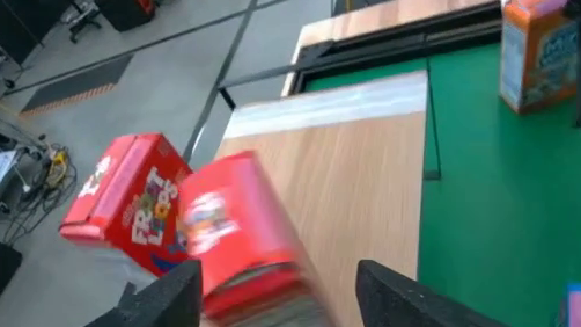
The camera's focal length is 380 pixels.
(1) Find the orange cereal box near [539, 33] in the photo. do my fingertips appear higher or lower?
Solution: lower
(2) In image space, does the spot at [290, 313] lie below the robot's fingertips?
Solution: yes
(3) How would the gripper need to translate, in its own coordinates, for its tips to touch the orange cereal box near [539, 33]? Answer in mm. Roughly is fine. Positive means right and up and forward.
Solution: [+262, +92, +285]
